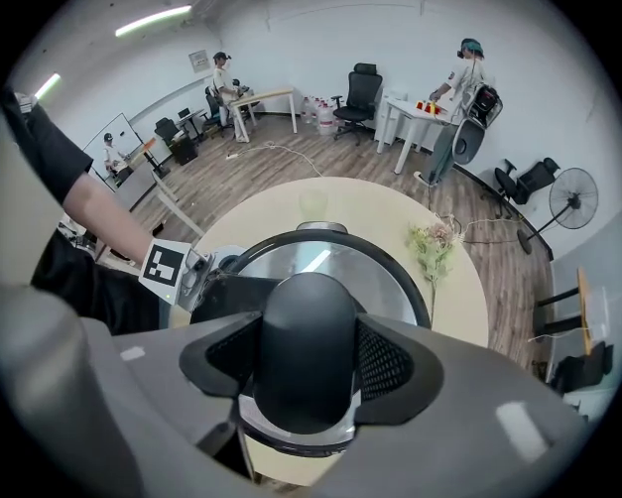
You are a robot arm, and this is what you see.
The spot at (409, 174) has a depth from the camera of 1.7 meters.
The camera sees the spot at (253, 174) at a depth of 1.8 meters.
The distance from the camera to the spot at (370, 139) comes out to 2.2 meters.
Of the pair the spot at (435, 290) and the spot at (345, 171), the one farther out is the spot at (345, 171).
The distance from the camera to the spot at (373, 151) is 2.0 meters.
The distance from the camera to the spot at (439, 300) is 0.3 meters.
In the real scene, the spot at (439, 300) and the spot at (373, 151) are separated by 2.4 meters, point to point.
